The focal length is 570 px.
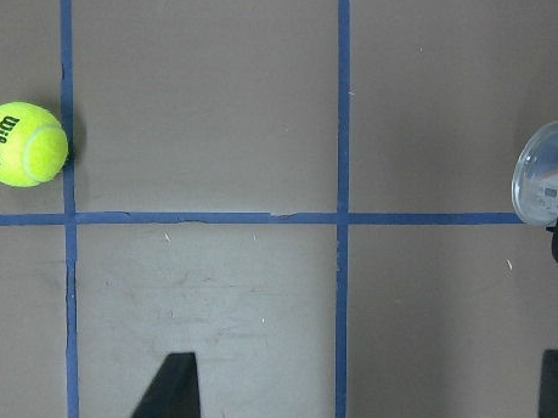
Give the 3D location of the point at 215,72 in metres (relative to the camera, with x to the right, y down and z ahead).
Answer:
(-0.054, -0.118, 0.504)

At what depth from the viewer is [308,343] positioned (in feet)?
1.651

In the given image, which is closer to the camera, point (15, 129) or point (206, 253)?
point (15, 129)

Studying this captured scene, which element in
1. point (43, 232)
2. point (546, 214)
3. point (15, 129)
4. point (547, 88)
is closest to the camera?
point (546, 214)

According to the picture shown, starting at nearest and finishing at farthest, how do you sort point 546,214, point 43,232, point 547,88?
point 546,214 → point 547,88 → point 43,232

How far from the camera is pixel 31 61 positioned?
20.24 inches

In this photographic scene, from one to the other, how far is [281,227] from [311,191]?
42 millimetres

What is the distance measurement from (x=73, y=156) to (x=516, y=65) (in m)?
0.394

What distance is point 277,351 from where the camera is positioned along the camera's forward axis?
0.505 meters

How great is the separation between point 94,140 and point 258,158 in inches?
5.65

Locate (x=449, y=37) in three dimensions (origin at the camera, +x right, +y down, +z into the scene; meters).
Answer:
(0.148, -0.150, 0.489)

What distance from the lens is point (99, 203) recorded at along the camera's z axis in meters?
0.514

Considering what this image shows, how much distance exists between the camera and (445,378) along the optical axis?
49.5cm

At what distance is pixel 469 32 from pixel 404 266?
0.213 metres

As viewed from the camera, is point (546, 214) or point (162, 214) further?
point (162, 214)

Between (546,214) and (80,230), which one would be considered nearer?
(546,214)

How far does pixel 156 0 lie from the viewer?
0.506m

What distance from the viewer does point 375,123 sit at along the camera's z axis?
495mm

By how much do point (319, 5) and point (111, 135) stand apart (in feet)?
0.698

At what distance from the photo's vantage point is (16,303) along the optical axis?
52.1 cm

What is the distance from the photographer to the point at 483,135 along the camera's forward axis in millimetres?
488

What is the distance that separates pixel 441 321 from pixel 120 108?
1.109ft

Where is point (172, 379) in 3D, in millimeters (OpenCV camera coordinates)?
(-24, 38, 129)
